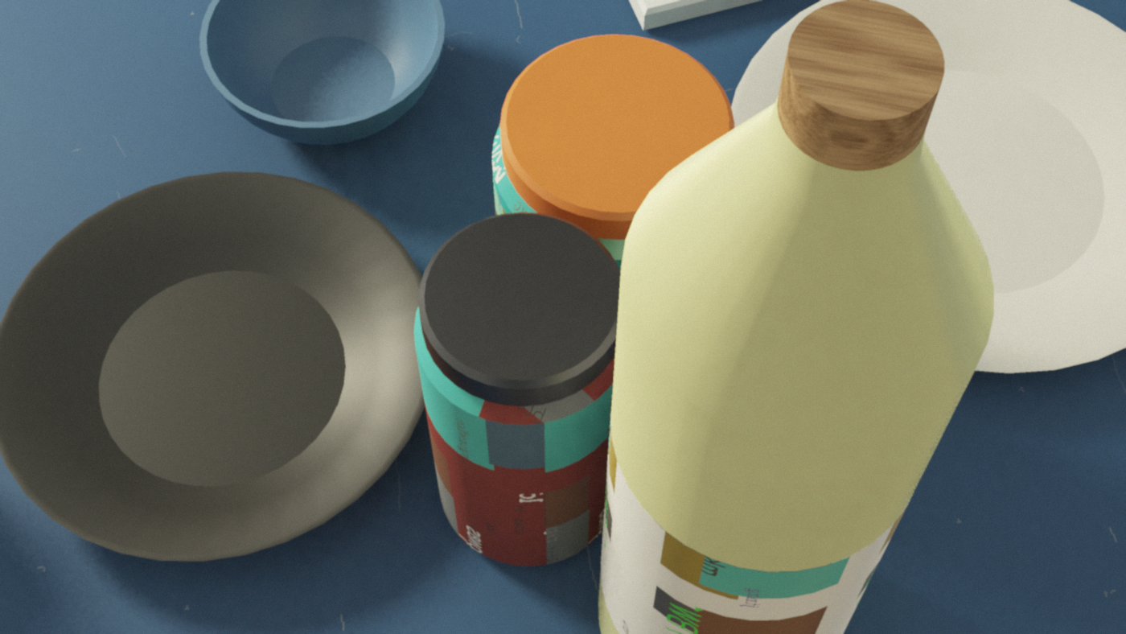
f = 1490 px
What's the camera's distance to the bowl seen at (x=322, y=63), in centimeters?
68.1 cm, roughly.
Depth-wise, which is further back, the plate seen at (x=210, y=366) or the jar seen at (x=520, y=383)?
The plate is more distant.
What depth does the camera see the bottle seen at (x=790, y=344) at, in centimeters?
About 31.8 cm.
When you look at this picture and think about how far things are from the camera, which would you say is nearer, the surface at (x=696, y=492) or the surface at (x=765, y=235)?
Going with the surface at (x=765, y=235).
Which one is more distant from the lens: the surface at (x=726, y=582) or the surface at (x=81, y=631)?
That's the surface at (x=81, y=631).
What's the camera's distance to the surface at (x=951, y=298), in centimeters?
About 32.5 cm from the camera.
